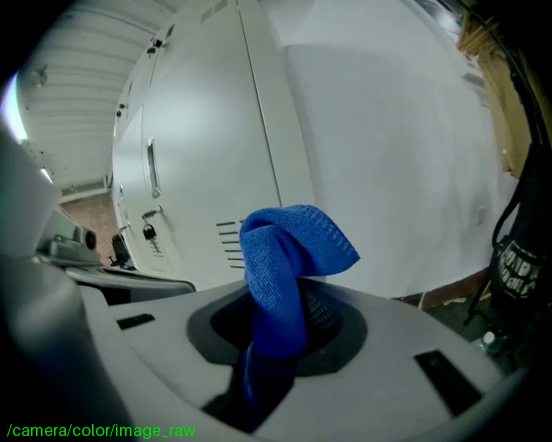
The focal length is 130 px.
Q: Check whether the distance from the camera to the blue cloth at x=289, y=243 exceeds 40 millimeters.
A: yes
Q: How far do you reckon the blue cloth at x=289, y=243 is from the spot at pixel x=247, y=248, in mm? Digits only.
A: 29
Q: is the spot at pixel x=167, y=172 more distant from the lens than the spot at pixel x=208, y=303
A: yes
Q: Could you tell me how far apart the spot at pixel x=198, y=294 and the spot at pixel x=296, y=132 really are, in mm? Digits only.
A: 133
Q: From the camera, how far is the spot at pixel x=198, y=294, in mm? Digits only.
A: 67
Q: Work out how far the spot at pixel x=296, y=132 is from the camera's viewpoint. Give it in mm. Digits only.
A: 91
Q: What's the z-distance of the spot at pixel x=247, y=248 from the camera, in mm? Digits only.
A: 85
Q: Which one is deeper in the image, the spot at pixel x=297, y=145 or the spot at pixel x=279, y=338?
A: spot at pixel x=297, y=145
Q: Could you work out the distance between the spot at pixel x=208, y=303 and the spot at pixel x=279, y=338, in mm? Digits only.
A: 48
